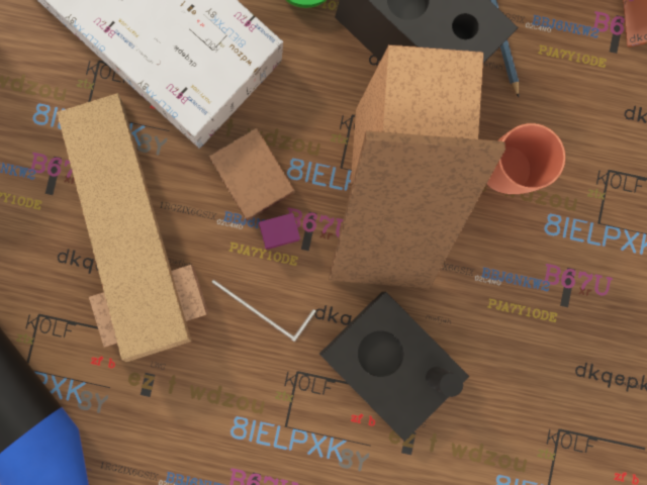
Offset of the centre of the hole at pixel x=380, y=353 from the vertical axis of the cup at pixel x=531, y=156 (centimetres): 17.7 cm
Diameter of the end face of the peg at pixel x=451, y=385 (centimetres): 1.6 cm
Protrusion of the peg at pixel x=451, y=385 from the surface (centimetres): 4.7 cm
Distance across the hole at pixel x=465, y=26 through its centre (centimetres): 1.9 cm
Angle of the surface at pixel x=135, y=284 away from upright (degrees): 79 deg
